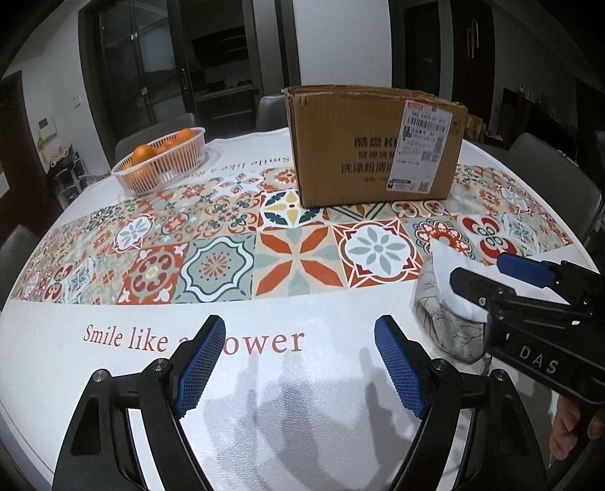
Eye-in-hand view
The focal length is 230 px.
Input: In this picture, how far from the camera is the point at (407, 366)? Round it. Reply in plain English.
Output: Depth: 0.07 m.
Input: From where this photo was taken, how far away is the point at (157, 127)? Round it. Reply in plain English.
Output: It's about 0.60 m away.
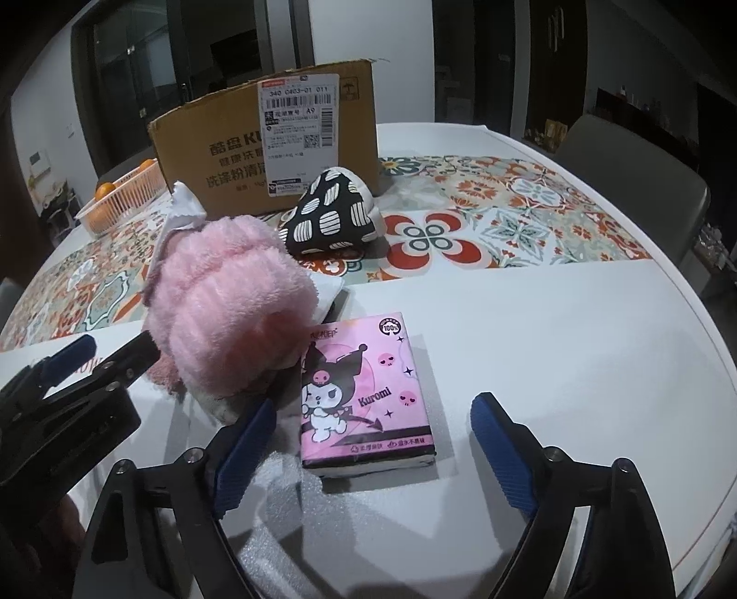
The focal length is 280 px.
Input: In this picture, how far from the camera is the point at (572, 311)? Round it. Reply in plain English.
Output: Depth: 0.17 m.
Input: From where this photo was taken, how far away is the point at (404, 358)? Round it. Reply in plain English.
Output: It's about 0.12 m away.
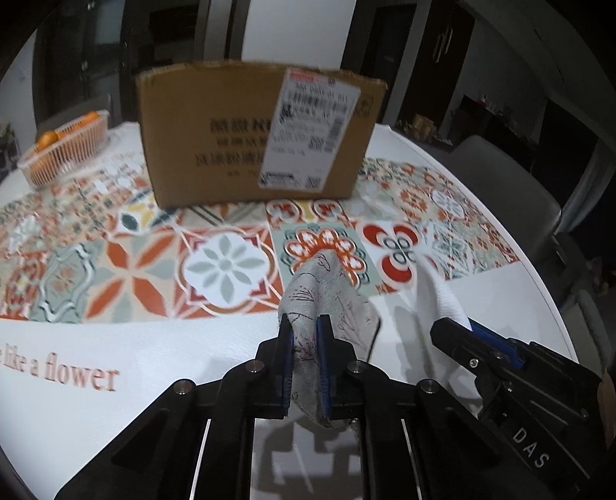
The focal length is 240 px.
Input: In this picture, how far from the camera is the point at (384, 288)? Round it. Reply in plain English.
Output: Depth: 0.20 m.
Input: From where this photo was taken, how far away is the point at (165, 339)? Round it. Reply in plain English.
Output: It's about 0.14 m away.
